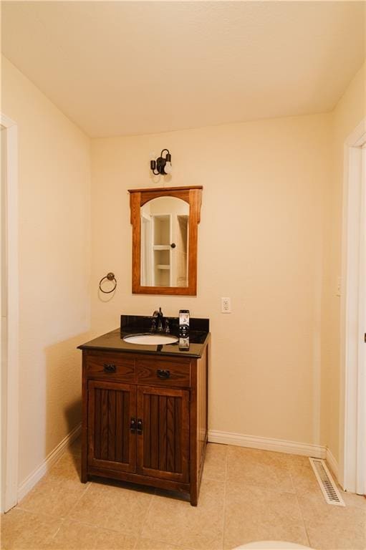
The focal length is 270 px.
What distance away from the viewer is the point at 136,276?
2279mm

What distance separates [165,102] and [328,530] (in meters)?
2.74

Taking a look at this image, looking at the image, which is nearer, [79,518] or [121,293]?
[79,518]

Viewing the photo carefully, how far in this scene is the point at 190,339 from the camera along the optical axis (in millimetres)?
1877

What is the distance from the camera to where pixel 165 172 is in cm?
216

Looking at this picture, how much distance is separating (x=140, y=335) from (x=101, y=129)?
5.64 feet

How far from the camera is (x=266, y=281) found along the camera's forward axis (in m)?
2.08

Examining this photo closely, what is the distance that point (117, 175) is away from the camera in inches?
91.7

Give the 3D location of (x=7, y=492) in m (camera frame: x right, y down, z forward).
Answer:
(-0.98, 1.21, 1.49)

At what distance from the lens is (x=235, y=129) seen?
2113mm

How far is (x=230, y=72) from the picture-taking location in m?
1.59

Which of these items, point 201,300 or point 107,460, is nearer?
point 107,460

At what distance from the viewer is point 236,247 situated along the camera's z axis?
2121 mm

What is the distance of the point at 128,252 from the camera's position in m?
2.32

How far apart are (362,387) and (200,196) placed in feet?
5.64

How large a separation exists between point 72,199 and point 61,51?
94 cm

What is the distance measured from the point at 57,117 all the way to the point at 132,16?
0.97m

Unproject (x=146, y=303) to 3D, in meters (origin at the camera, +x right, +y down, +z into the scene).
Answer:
(-0.31, 0.24, 2.28)

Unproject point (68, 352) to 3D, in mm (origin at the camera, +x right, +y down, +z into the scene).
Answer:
(-894, 606, 2082)

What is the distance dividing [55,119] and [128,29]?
0.89 metres

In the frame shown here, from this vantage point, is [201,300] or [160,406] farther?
[201,300]
